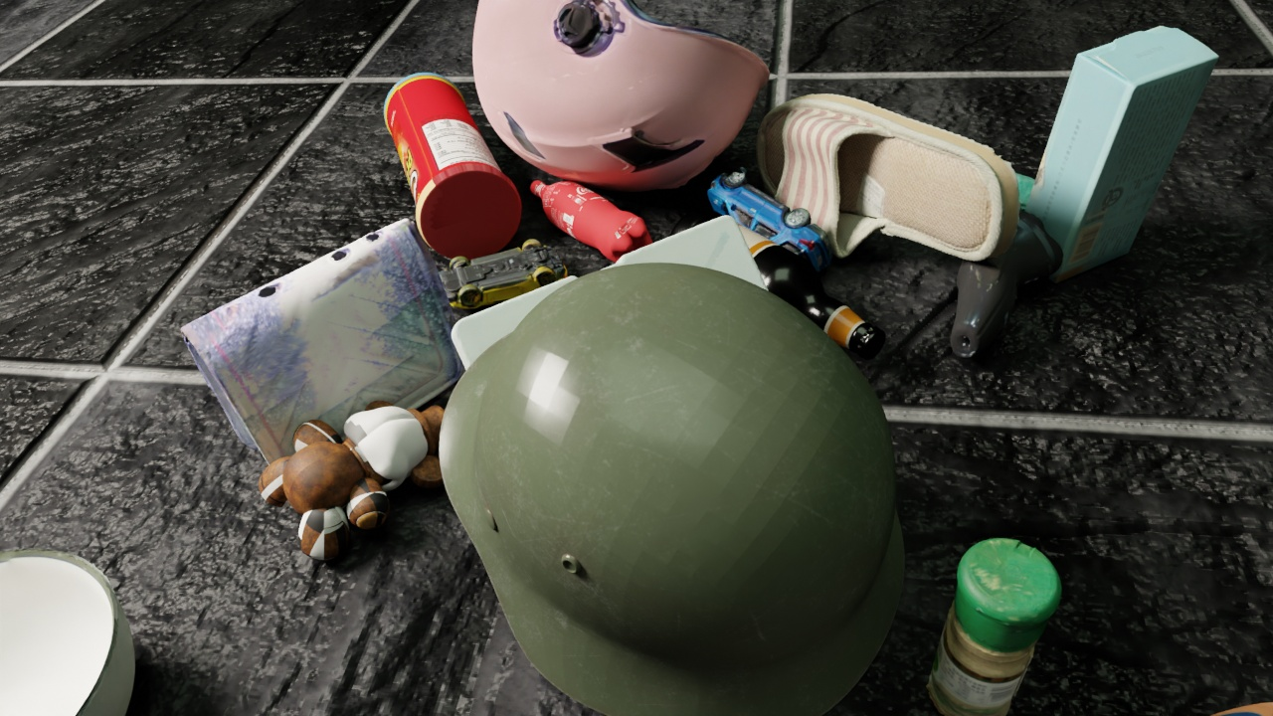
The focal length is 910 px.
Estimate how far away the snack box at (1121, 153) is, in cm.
65.1
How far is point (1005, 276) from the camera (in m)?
0.627
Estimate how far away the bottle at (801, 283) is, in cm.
66.6
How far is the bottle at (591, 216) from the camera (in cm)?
77.4
